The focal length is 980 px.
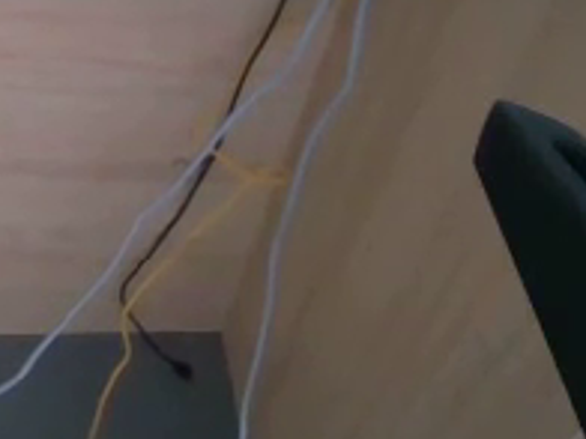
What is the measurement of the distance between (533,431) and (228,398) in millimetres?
558

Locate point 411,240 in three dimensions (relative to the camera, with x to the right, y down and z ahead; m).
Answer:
(0.086, 0.017, 0.833)

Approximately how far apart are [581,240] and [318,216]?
2.813 feet

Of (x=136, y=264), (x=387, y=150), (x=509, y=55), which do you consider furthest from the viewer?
(x=136, y=264)

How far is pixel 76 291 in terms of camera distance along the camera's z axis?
1.151 m

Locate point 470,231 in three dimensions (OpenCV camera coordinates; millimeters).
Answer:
(118, 8, 755)

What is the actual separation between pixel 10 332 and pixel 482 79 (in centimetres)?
68.0

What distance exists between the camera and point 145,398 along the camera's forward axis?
46.08 inches

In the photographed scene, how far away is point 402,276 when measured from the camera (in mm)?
845

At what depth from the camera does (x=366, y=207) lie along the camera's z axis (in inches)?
35.36

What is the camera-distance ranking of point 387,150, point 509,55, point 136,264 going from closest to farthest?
point 509,55 → point 387,150 → point 136,264

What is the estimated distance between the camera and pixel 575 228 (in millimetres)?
123

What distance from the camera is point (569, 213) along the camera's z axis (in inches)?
4.85

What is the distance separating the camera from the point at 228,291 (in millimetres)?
1198

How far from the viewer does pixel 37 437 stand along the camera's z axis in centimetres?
110.3

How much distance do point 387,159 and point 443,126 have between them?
85 mm

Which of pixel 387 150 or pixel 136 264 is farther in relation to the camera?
pixel 136 264

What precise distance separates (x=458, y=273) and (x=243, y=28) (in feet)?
0.967

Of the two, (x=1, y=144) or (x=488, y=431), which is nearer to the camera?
(x=488, y=431)

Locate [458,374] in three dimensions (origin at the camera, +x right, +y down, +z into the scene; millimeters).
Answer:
(112, 113, 779)

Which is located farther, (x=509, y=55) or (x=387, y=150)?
(x=387, y=150)

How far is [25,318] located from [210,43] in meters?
0.458

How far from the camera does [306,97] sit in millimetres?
973
